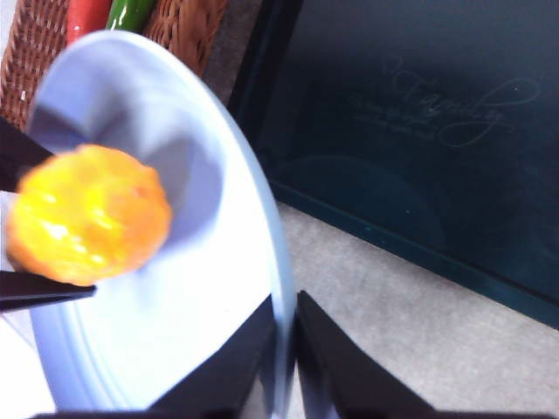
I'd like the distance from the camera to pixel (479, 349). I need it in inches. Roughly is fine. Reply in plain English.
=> Looks like 8 in.
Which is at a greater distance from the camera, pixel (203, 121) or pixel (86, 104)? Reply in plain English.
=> That would be pixel (86, 104).
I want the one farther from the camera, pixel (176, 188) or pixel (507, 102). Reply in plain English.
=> The more distant is pixel (507, 102).
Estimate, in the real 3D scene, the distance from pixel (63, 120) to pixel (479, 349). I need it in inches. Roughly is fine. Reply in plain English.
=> Best guess: 9 in.
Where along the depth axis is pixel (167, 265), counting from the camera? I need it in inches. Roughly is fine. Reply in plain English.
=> It's about 6 in away.
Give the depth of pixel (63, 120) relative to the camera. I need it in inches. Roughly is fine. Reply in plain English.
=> Looks like 7 in.
